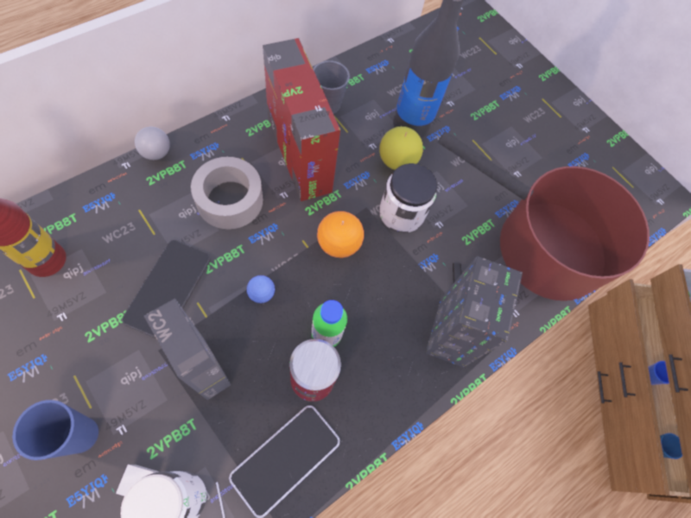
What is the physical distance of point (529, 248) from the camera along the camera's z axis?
760mm

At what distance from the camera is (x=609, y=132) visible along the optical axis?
98.9 centimetres

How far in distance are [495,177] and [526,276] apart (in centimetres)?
17.6

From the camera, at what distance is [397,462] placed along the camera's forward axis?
5.006 feet

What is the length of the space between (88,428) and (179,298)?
0.713 feet

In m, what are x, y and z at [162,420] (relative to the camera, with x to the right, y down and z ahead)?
(-0.263, 0.233, 0.692)

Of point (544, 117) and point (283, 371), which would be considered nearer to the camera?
point (283, 371)

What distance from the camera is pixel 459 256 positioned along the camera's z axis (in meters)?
0.842

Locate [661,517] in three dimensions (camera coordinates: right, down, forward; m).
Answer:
(1.006, 0.824, 1.534)

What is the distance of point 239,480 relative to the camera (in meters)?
0.662

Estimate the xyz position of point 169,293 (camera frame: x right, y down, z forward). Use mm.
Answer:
(-277, 55, 759)

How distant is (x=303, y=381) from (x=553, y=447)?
1.311 m

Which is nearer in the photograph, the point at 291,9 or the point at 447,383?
the point at 447,383

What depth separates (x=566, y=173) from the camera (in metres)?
0.811

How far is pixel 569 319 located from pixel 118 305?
1.572m

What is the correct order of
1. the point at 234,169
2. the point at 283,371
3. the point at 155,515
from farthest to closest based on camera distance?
the point at 234,169, the point at 283,371, the point at 155,515

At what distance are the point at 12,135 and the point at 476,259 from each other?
84.9 cm

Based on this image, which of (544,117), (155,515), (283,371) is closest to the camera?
(155,515)

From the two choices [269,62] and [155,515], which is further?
[269,62]

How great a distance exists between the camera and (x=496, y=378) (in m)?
1.663

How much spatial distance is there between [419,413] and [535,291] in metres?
0.293

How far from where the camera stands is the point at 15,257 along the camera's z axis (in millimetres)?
688

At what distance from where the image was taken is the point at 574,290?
77.6cm
